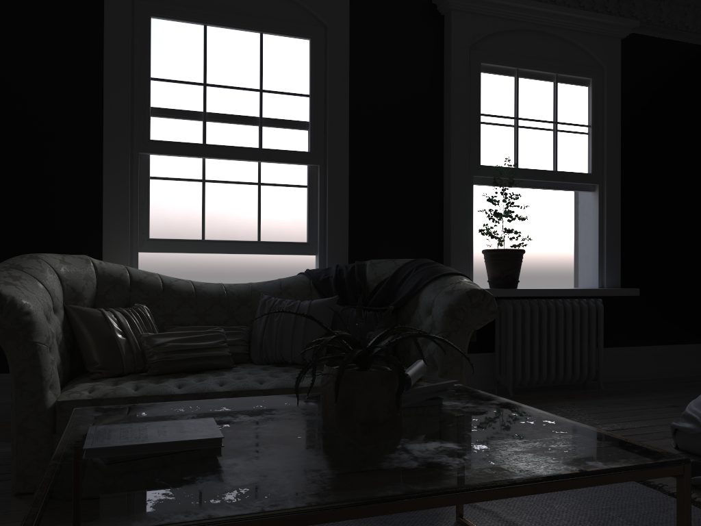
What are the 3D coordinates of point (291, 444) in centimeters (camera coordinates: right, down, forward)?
(-15, 44, 157)

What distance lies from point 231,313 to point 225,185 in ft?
3.81

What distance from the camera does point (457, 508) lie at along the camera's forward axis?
2.46 m

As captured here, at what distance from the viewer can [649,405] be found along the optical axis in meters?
4.80

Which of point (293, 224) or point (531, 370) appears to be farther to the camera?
point (531, 370)

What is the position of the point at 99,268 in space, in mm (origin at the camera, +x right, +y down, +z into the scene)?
(-1552, -43, 3754)

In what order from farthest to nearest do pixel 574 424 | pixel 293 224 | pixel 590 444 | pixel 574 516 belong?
pixel 293 224 > pixel 574 516 > pixel 574 424 > pixel 590 444

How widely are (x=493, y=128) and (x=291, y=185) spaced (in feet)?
6.37

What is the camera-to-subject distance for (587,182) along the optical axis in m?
5.74

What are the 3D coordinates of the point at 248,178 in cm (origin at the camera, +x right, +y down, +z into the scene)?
(-80, -76, 474)

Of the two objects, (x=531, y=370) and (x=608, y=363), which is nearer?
(x=531, y=370)

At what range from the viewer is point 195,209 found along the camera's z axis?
4.61m

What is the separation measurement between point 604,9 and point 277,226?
3917 mm

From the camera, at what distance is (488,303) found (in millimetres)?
3543

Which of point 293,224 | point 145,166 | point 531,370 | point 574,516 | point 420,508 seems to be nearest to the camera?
point 420,508

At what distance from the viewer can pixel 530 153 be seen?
5556mm

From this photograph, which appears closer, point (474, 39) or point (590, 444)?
point (590, 444)

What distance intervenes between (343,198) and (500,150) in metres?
1.58

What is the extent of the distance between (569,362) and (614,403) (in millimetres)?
570

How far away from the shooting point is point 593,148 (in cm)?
577

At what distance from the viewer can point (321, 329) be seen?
12.6 ft

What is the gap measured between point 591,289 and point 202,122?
144 inches

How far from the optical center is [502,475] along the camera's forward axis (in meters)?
1.32
